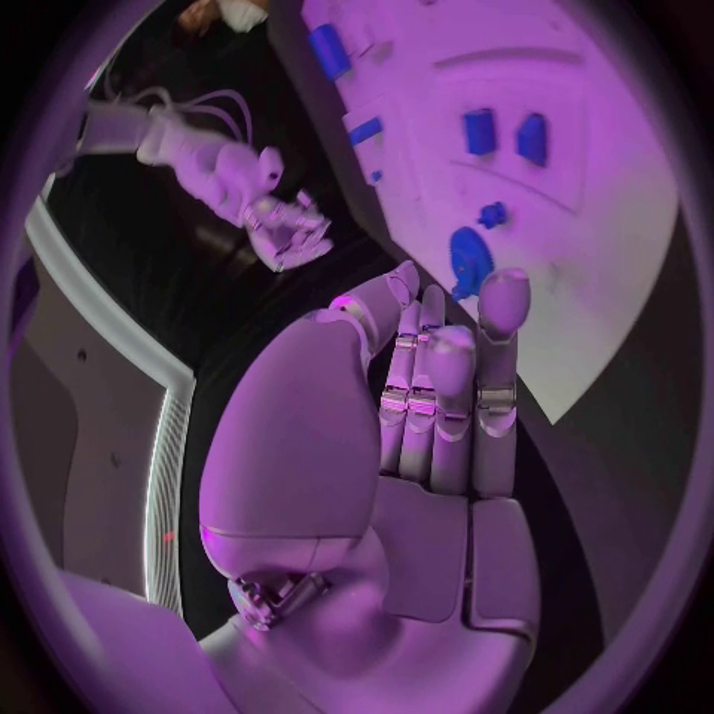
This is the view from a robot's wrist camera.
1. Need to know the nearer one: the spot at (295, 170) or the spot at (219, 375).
The spot at (295, 170).
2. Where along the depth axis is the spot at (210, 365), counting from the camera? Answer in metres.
1.54 meters.
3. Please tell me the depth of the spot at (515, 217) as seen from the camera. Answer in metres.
0.10 meters.
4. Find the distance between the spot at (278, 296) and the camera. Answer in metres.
1.31 meters.
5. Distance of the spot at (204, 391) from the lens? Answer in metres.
1.40 meters.
